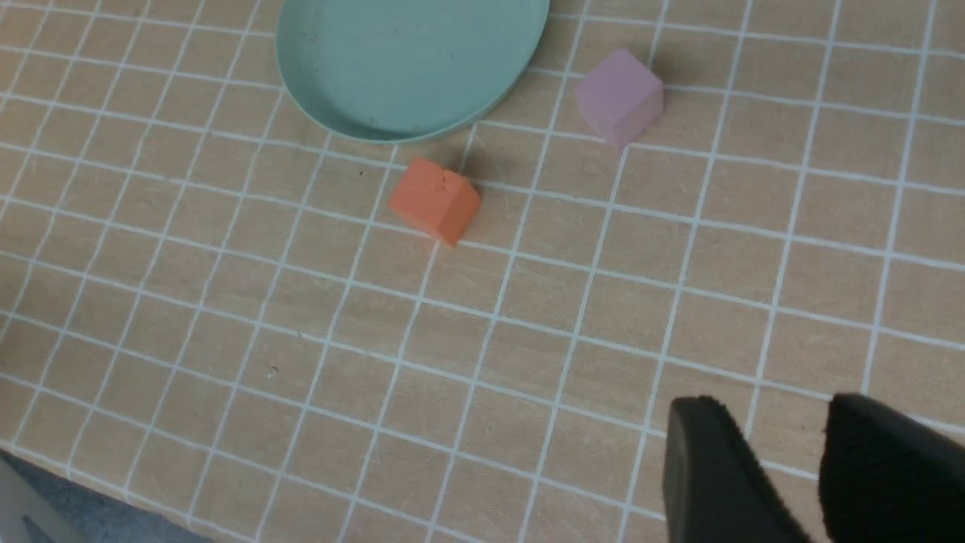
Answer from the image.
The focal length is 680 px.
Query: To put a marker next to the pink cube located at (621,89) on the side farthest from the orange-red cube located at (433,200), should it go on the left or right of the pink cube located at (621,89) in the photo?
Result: right
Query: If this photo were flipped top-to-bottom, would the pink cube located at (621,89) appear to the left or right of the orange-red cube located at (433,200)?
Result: right
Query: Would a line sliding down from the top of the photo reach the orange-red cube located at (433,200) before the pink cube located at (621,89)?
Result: no
